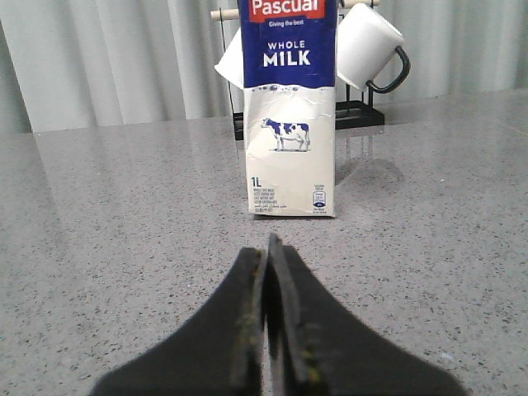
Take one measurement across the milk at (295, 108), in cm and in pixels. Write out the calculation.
Actual size ≈ 6.9 cm
Endpoints: (244, 108), (334, 108)
Size in pixels = 334 − 244 = 90 px
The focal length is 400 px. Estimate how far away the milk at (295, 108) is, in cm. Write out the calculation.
Distance = focal length × actual size ÷ size in pixels = 400 × 6.9 ÷ 90 = 30.7 cm
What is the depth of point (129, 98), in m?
0.75
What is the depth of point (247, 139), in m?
0.33
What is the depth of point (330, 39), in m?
0.29
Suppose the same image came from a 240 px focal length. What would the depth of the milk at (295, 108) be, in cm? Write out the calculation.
Distance = focal length × actual size ÷ size in pixels = 240 × 6.9 ÷ 90 = 18.4 cm
